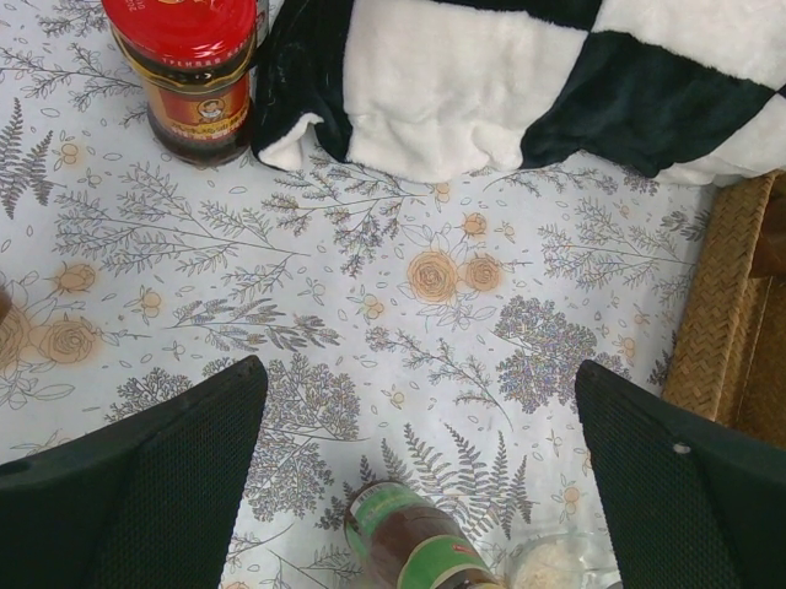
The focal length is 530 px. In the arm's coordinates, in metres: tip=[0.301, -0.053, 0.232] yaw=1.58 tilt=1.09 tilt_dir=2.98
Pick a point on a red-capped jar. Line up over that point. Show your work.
Red-capped jar: at (187, 39)
Where the gripper would land: (324, 387)
Gap right in the picture ≈ -0.084 m
Gap up in the picture ≈ 0.150 m
Picture right, in the arm's axes = (cos(yaw), sin(yaw)) = (cos(1.58), sin(1.58)) = (-0.009, 1.000)
Picture up, in the arm's axes = (-sin(yaw), cos(yaw)) = (-1.000, -0.009)
Move = gap right × picture right + gap up × picture up = -0.084 × (-0.009, 1.000) + 0.150 × (-1.000, -0.009) = (-0.149, -0.085) m
Target = tip + move = (0.301, -0.053) + (-0.149, -0.085) = (0.152, -0.138) m
Length of the move = √((-0.149)² + (-0.085)²) = 0.172 m
Lined up already (within 0.02 m)? 0.172 ≥ 0.02, so no
